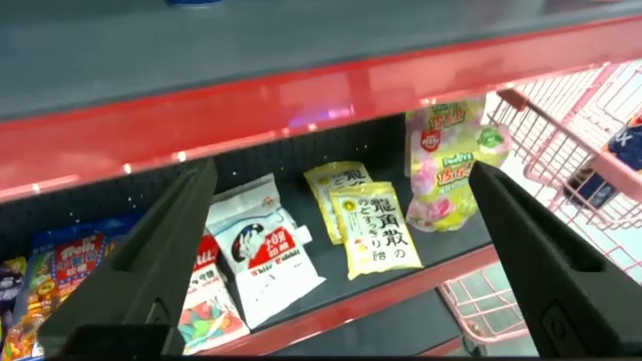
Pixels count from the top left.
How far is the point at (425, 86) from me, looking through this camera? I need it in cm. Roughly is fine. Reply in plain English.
From where the picture was taken, the point at (425, 86) is about 24 centimeters away.
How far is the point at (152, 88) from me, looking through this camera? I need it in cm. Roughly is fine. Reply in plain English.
From where the picture was taken, the point at (152, 88) is about 19 centimeters away.
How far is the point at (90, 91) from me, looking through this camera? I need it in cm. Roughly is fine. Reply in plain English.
From where the picture was taken, the point at (90, 91) is about 19 centimeters away.
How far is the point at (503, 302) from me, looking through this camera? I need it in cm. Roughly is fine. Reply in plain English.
From where the picture was taken, the point at (503, 302) is about 108 centimeters away.
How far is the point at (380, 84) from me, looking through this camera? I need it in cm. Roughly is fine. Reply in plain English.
From where the picture was taken, the point at (380, 84) is about 23 centimeters away.
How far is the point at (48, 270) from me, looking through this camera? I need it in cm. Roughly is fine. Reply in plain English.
From where the picture was taken, the point at (48, 270) is about 52 centimeters away.
